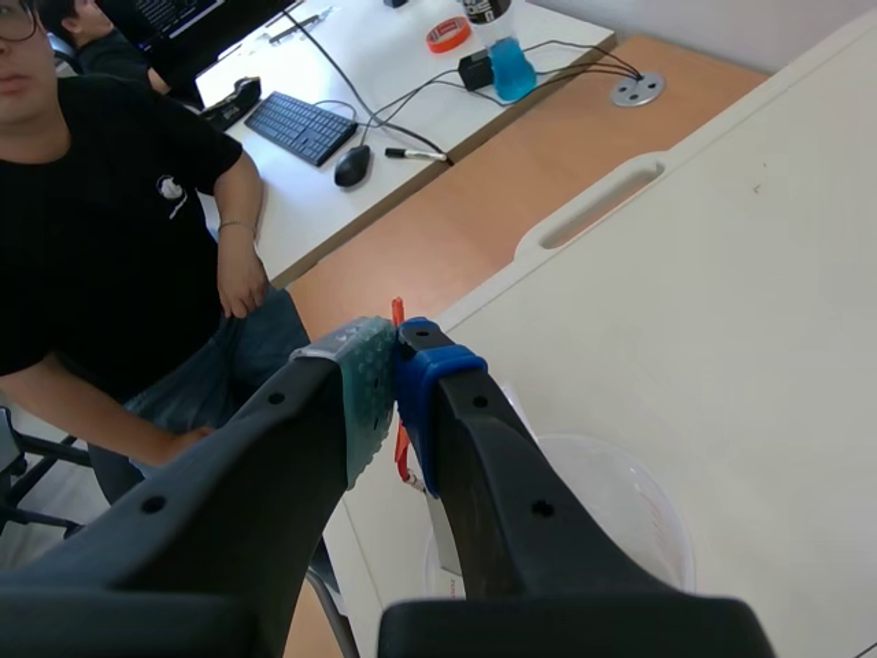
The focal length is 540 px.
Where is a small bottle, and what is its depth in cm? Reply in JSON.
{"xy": [515, 78], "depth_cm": 86.0}
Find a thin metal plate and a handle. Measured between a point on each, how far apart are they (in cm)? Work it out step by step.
Thin metal plate: at (628, 95), depth ≈ 77.3 cm
Handle: at (640, 170), depth ≈ 39.2 cm
Offset in the image plane ≈ 25.2 cm
Depth offset = 77.3 − 39.2 = 38.1 cm
Straight-line distance = √(offset in the image plane² + depth offset²) = √(25.2² + 38.1²) = 45.7 cm
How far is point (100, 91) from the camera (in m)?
0.802
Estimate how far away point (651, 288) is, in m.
0.323
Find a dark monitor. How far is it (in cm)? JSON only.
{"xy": [181, 34], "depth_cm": 106.1}
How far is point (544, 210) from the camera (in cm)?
71.9
